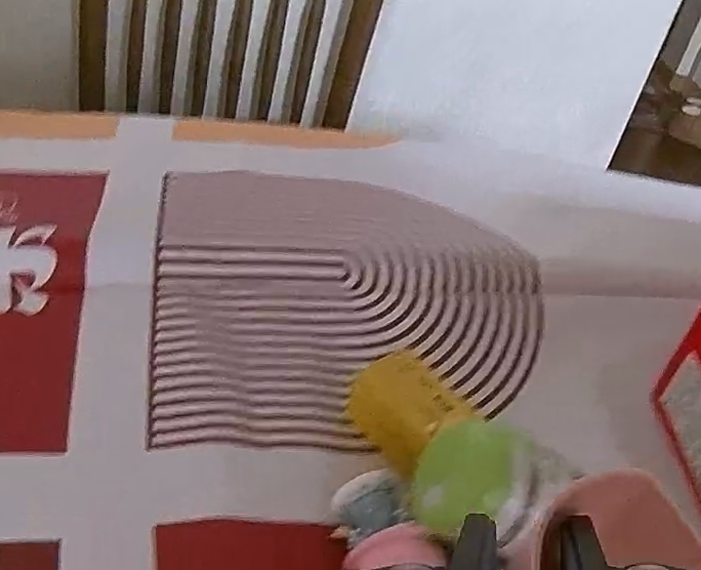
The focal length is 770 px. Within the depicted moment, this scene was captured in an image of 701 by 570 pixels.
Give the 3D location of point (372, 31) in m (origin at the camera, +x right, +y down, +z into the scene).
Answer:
(0.021, -0.379, 1.112)

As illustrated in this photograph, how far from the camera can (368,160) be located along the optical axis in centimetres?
52.9

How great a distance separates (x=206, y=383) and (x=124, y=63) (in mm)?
863

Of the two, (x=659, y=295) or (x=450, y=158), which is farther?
(x=450, y=158)

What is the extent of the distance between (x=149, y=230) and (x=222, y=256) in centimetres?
4.8

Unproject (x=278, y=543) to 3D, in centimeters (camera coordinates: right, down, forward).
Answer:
(-3.1, 10.0, 29.1)

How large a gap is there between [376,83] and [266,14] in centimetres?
22.4

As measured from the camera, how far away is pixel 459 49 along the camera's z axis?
1212 millimetres

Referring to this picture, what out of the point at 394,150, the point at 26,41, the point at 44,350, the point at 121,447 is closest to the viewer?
the point at 121,447

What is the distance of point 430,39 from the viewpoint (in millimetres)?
1194

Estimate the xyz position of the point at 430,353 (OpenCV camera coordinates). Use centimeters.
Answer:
(4.1, 3.5, 39.2)

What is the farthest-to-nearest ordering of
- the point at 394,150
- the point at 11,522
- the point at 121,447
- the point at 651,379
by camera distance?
the point at 394,150 → the point at 651,379 → the point at 121,447 → the point at 11,522

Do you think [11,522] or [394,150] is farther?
[394,150]

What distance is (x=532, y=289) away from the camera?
438 mm

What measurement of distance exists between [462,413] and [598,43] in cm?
109.2

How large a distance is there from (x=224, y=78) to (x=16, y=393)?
0.906 meters

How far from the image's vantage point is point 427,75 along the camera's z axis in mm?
1236

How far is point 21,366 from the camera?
1.112 feet

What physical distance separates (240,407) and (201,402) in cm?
1.8

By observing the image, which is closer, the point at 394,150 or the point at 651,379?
the point at 651,379

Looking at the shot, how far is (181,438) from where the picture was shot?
32.3cm

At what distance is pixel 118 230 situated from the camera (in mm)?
405

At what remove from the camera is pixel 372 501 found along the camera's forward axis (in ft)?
0.959
